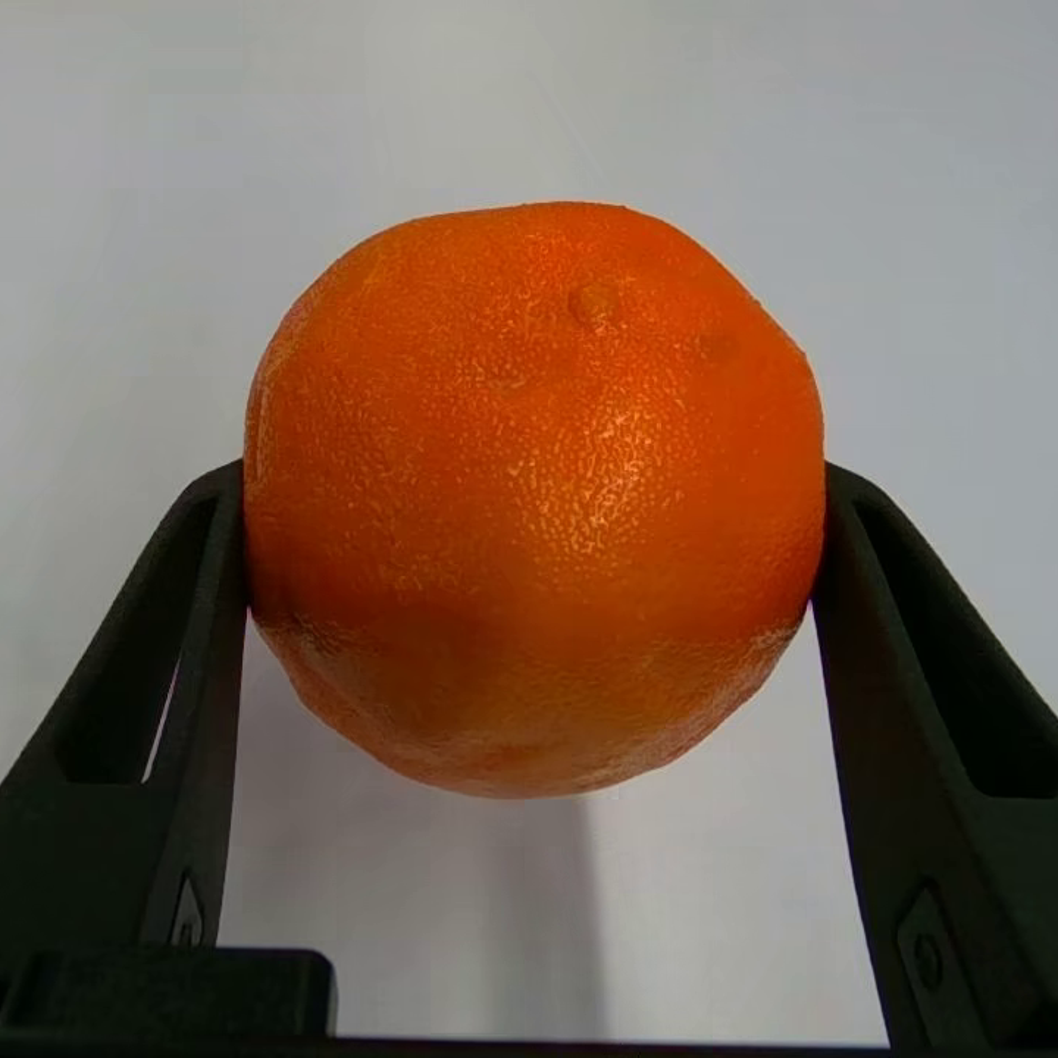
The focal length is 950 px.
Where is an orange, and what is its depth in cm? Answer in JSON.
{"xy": [531, 472], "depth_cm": 9.4}
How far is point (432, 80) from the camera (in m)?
0.328
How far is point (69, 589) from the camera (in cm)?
20.5
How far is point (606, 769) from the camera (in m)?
0.113
